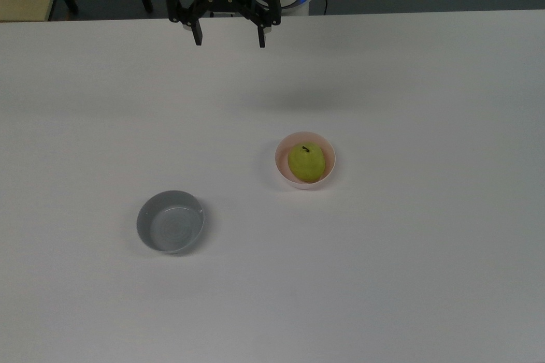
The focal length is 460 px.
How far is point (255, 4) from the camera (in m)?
0.626
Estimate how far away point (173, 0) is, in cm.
60.3
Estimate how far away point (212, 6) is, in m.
0.610
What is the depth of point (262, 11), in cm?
63.9
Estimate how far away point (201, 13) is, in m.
0.614
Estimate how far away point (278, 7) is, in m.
0.632
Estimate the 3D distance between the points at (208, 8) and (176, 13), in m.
0.048
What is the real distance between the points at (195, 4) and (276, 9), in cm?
11.0
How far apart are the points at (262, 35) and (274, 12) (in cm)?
5.1
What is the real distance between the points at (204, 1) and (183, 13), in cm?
5.4
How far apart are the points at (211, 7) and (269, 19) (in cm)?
7.8
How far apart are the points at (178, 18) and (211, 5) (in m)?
0.059
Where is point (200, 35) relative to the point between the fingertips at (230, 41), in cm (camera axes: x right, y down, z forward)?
-4.3, -0.8, -0.2
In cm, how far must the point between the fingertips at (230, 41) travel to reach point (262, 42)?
5.1
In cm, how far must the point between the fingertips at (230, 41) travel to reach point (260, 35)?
5.3
